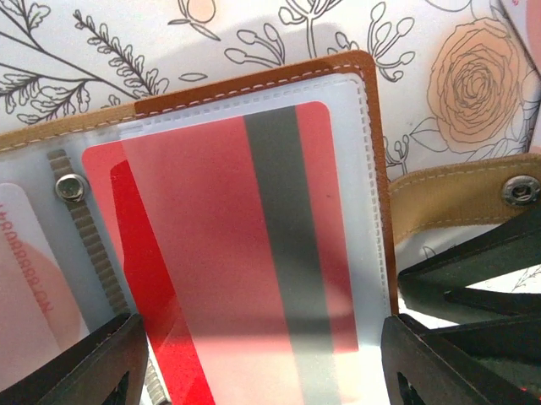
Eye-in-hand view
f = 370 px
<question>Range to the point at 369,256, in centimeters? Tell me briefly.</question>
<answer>Maybe 9 centimeters.</answer>
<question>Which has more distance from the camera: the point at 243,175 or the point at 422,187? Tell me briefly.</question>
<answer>Farther: the point at 422,187</answer>
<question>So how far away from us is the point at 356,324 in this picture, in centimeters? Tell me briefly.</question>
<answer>Roughly 10 centimeters.</answer>
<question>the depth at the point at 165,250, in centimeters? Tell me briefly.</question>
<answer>Around 9 centimeters.</answer>
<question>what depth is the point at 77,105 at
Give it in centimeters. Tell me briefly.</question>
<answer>The camera is 8 centimeters from the point at 77,105.</answer>
